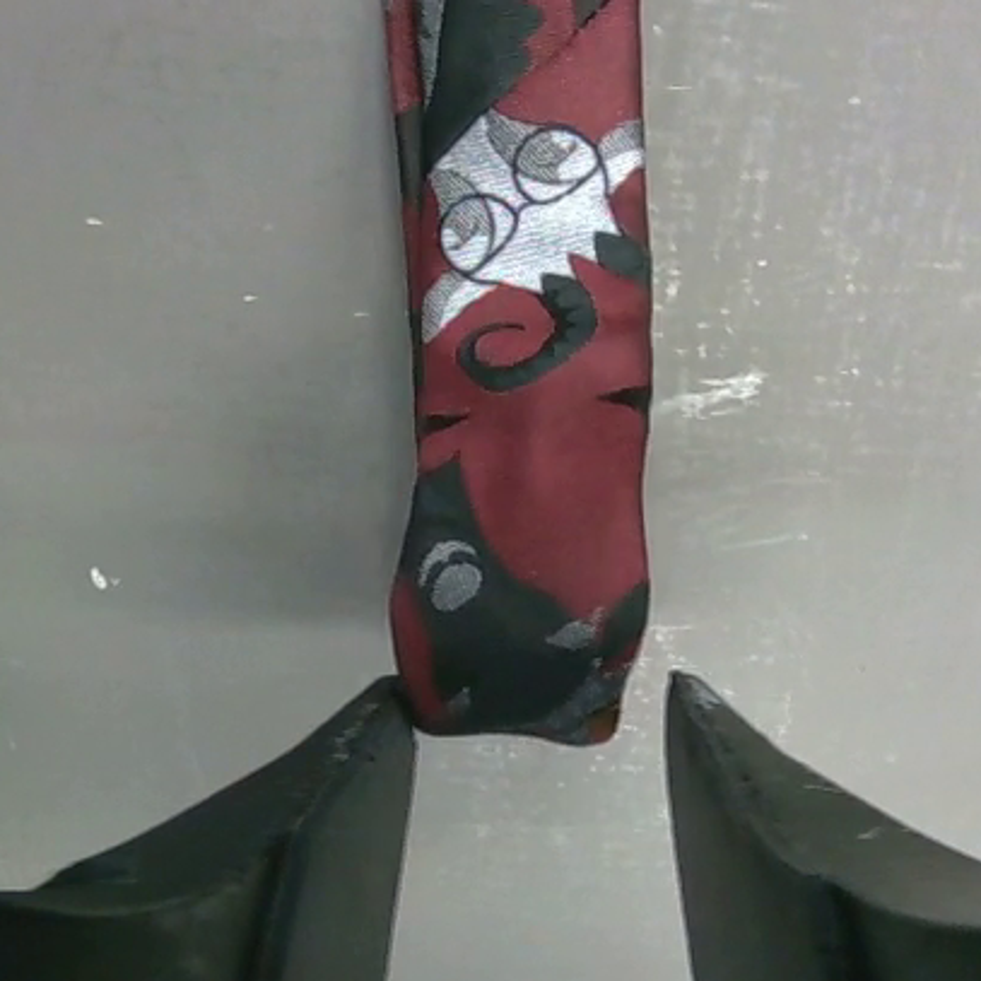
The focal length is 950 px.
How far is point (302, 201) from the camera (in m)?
0.16
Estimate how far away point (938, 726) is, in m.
0.19
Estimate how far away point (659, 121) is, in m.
0.15
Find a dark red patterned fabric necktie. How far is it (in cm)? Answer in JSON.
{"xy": [521, 579], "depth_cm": 12.1}
